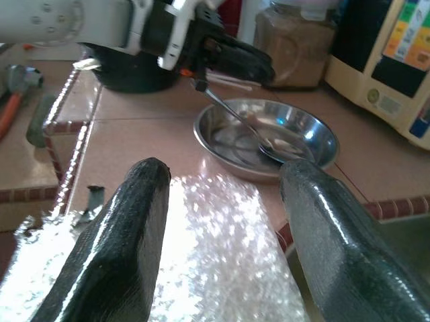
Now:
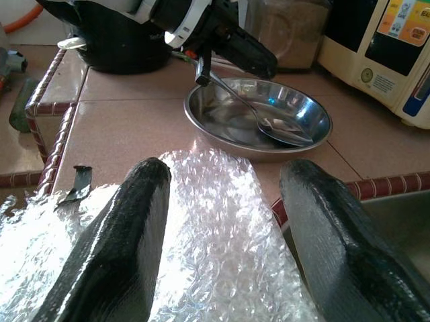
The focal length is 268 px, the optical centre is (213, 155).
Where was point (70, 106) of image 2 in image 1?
[85, 125]
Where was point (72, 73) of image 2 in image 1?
[87, 92]
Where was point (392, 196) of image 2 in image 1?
[399, 219]
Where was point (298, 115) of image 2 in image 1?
[306, 137]
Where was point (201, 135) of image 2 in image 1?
[210, 159]
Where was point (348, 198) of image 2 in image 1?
on the gripper
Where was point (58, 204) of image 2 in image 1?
[73, 225]
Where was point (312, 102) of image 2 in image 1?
[318, 122]
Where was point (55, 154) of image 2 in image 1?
[70, 174]
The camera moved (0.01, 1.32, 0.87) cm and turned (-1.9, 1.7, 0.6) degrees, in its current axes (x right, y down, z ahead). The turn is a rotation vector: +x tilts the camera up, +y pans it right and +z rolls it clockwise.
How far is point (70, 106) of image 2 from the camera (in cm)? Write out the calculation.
In image 1: (85, 125)
Lens distortion: small
Without the rotation = (85, 125) rotated by (1.9, -1.7, -0.6) degrees = (74, 117)
Disparity in y = 117 − 106 = 11 px
Pixels from centre = 117 − 155 = -38 px
Depth = (focal length × move down − pixels from centre × move ahead) / disparity = (268 × 1.32 − (-38) × 0.87) / 11 = (353.76 − (-33.06)) / 11 = 386.82 / 11 = 35.2 cm
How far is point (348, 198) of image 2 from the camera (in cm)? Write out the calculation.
In image 1: it moves with the camera, so can't triangulate
Depth ≈ 6.9 cm
